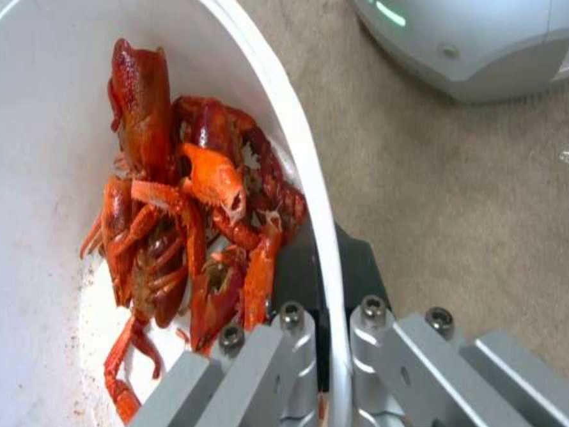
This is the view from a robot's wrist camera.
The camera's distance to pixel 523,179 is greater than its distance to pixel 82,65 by 39cm.
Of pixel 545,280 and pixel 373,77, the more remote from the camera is pixel 373,77.
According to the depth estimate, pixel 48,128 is 18cm from the camera.
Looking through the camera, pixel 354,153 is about 72cm away.
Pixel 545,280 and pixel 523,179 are 14cm apart.
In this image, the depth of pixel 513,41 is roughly 42cm.
